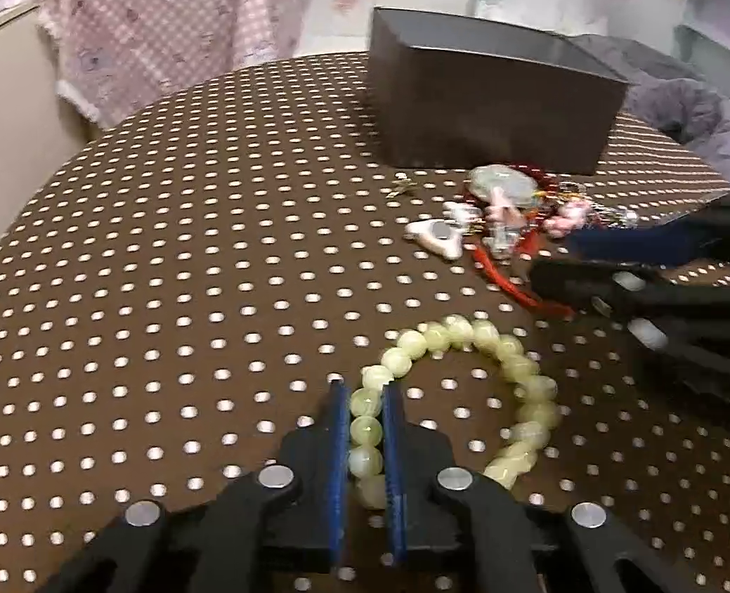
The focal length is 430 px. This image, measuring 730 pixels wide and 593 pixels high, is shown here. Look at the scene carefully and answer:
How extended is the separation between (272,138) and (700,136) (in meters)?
1.12

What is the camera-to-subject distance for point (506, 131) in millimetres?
214

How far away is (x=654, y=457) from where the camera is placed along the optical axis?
12.2 cm

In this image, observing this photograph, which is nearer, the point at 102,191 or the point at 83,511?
the point at 83,511

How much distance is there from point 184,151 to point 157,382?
0.15 metres

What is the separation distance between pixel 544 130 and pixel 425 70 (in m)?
0.08

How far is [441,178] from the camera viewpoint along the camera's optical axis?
21.9cm

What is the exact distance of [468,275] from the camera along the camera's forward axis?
0.17 metres

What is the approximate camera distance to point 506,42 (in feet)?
0.84

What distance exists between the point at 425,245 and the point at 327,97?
0.16 metres

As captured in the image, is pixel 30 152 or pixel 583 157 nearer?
pixel 583 157

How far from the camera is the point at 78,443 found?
0.11 m

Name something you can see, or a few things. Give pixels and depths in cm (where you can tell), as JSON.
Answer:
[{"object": "pink checked cloth", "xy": [166, 29], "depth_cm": 72.1}, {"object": "pale green bead bracelet", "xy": [493, 346]}, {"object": "brown polka-dot cloth", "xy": [152, 289], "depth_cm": 15.2}]

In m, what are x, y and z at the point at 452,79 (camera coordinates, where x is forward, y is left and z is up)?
(0.187, -0.042, 0.104)

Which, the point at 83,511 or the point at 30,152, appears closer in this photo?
the point at 83,511

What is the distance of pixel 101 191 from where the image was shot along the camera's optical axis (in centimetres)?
19.1

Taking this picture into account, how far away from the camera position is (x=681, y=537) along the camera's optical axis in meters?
0.10

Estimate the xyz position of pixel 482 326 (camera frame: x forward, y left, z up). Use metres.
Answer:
(0.150, -0.041, -0.011)
